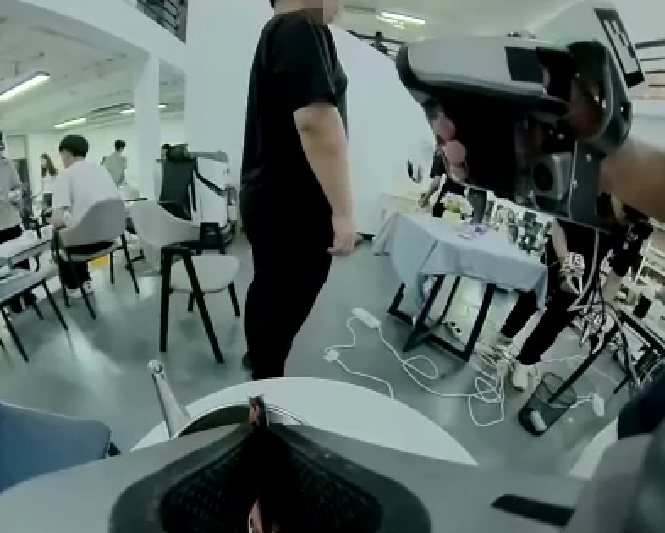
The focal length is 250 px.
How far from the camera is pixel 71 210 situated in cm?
111.0

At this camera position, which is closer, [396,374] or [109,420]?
[109,420]

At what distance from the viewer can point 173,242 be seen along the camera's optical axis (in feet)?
4.380

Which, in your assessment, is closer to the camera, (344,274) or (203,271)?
(203,271)

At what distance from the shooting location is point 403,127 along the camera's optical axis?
3.870 m

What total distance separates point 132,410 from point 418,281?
5.192 feet

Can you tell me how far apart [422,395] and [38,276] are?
2438 mm

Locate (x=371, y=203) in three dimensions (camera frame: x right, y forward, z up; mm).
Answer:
(614, 4077, 967)

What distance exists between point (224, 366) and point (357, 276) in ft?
5.612

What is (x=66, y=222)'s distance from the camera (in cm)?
110.6

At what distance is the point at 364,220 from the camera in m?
4.120

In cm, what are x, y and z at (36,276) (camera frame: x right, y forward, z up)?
(-178.6, 91.5, 0.6)

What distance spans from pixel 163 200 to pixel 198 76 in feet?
8.038

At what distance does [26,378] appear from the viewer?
0.715 metres

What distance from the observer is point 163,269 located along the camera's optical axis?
3.342 ft

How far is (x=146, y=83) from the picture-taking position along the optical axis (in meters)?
2.445

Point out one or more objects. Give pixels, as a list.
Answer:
- table (384,413)
- thin tea bag (254,413)

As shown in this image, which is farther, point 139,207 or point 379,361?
point 379,361
